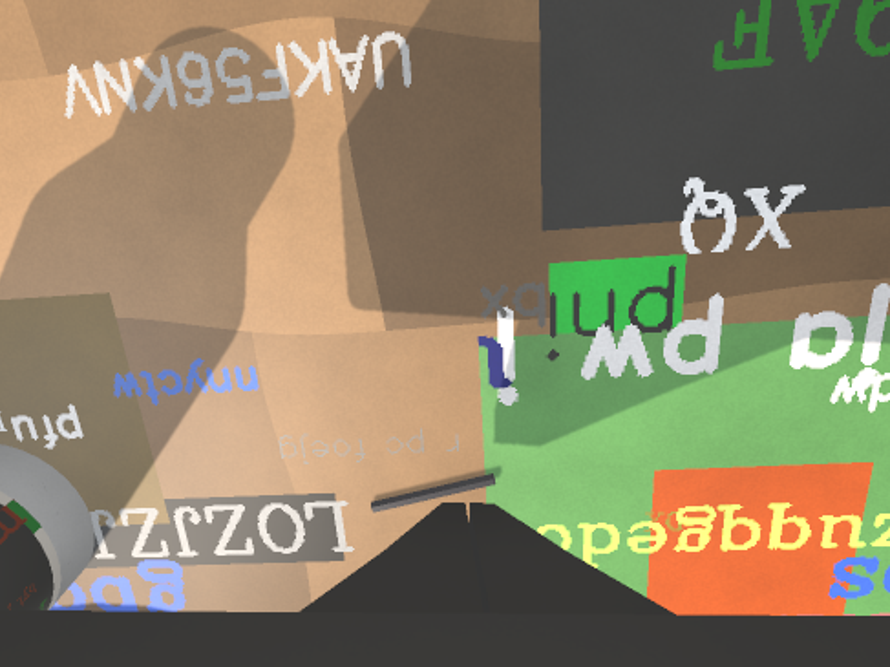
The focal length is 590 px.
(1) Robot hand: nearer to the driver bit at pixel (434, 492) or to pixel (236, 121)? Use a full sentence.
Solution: The fingertips lie closer to one of the driver bit at pixel (434, 492) and pixel (236, 121): the driver bit at pixel (434, 492).
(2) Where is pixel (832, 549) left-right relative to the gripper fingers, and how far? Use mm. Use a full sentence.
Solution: The lateral move that lines the hand up with pixel (832, 549) is 96 millimeters to the right.
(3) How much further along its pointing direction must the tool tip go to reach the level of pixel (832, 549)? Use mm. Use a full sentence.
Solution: The forward offset of pixel (832, 549) from the gripper's fingertips along the gripper's pointing direction is 13 millimeters.
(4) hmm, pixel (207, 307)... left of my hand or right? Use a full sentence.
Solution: The side of the gripper that pixel (207, 307) is on is the left.
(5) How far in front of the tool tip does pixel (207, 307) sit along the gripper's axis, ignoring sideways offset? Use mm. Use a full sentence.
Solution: In the gripper's forward direction, the gap from the tips to pixel (207, 307) measures 19 millimeters.
